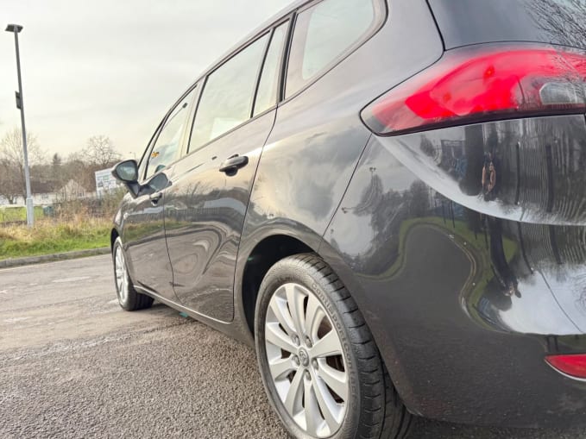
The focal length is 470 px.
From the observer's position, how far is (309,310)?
160cm

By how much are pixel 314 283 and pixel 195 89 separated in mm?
1979

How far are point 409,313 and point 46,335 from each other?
334cm

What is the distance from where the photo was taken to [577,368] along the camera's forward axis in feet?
3.66

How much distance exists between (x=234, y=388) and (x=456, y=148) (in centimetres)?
168

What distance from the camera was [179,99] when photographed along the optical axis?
3.35 metres

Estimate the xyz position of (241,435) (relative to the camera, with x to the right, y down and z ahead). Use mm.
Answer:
(-206, 860, 1853)

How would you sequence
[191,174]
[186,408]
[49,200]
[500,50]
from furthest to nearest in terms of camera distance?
[49,200]
[191,174]
[186,408]
[500,50]

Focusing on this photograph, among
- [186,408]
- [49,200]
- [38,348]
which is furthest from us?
[49,200]

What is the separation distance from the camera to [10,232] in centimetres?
1291

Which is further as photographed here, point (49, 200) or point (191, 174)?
point (49, 200)

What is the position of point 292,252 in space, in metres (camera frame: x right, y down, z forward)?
(0.00, 0.13, 1.81)

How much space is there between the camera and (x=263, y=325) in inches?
73.5

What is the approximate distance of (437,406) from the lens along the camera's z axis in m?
1.30

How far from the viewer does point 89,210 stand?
17243 millimetres

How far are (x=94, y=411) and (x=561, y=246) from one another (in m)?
2.05

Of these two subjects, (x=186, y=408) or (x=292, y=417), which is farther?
(x=186, y=408)

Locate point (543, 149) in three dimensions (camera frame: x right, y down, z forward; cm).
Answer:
(63, -18, 117)

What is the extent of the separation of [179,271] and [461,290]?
1.83 m

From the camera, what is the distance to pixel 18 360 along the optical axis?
302cm

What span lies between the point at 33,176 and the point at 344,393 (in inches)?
1524

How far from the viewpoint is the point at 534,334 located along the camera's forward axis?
1.12m
